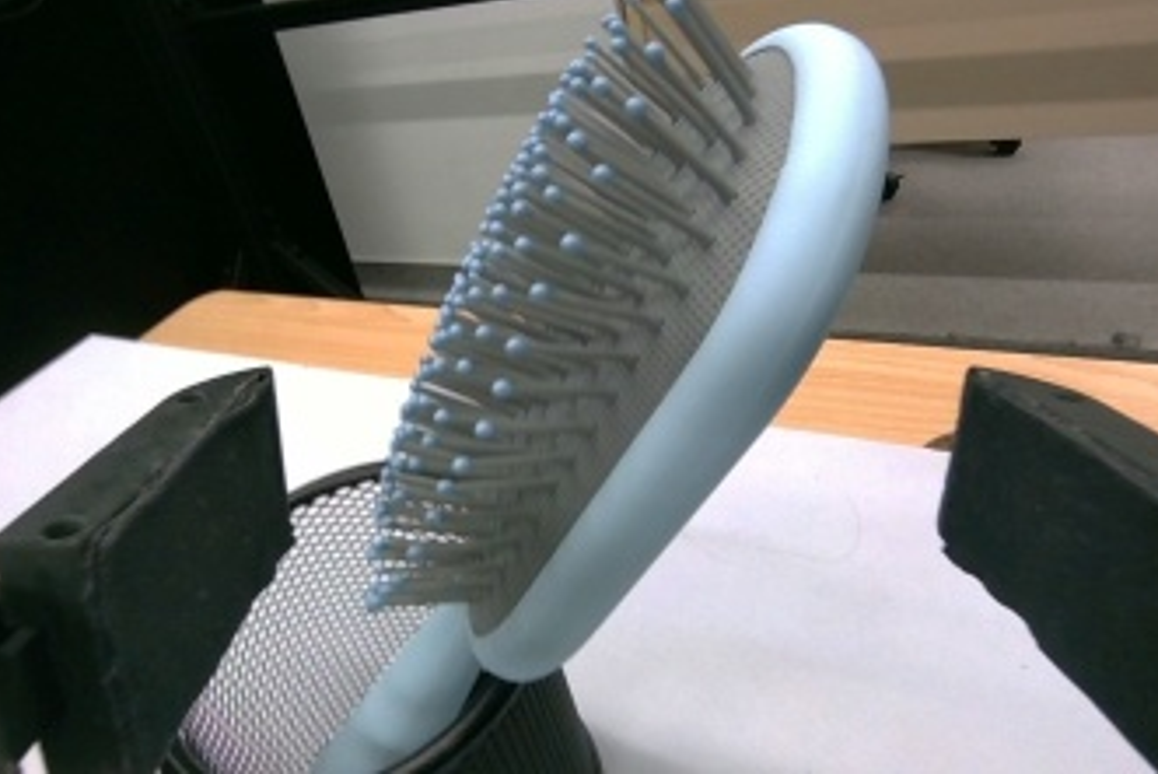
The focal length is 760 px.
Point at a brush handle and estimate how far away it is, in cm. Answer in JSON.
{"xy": [771, 327], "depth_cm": 8.4}
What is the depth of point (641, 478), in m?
0.10
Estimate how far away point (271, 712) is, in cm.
19.0
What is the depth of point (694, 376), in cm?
8.9
